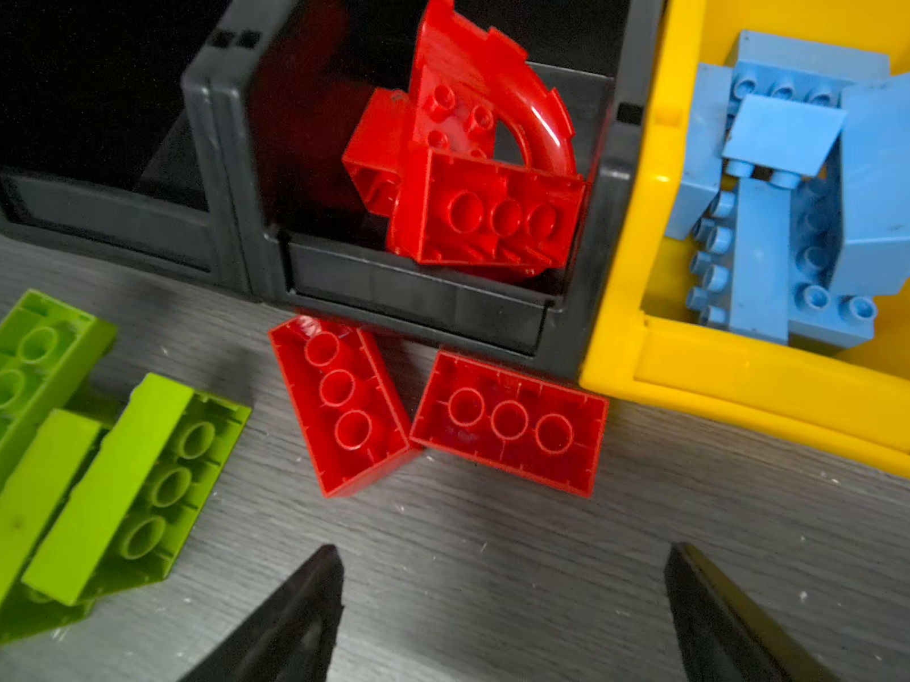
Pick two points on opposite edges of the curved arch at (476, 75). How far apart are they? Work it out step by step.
Physical span ≈ 6.8 cm
Opposite edges: (417, 44), (572, 126)
Span in the image = √((572 - 417)² + (126 - 44)²) = 175 px
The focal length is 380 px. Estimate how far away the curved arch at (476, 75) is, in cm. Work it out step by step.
Depth = focal length × physical span / span in the image = 380 × 6.8 / 175 = 14.8 cm
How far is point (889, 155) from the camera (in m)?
0.124
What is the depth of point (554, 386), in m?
0.134
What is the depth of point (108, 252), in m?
0.149
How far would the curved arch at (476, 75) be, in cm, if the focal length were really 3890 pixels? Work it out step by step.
Depth = focal length × physical span / span in the image = 3890 × 6.8 / 175 = 151.2 cm
